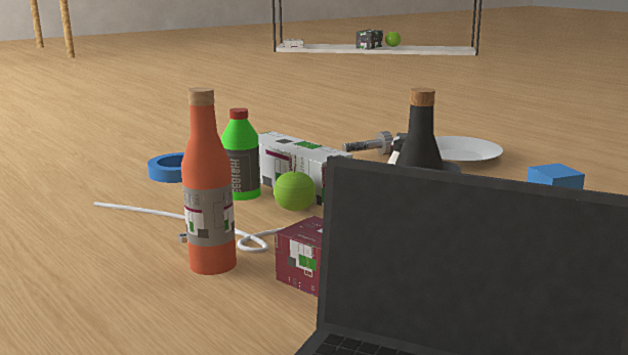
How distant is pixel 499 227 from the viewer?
0.567 meters

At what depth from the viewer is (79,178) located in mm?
1174

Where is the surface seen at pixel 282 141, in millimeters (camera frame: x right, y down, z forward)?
(-55, -63, 1124)

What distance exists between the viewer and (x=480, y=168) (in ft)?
3.956

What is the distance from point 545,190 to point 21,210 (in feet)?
2.699

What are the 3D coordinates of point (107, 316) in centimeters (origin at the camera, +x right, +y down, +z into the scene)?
(-22.9, 15.5, 72.2)

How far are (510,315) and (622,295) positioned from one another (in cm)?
9.9

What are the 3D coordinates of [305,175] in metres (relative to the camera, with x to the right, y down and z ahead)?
(-0.012, -0.003, 0.998)

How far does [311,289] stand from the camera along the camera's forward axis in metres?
0.753

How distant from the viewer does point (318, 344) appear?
638mm

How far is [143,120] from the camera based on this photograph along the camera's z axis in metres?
1.589

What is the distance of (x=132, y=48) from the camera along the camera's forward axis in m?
2.833

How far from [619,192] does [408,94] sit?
0.886m

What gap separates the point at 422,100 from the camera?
0.746m

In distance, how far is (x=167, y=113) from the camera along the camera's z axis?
166.1 cm
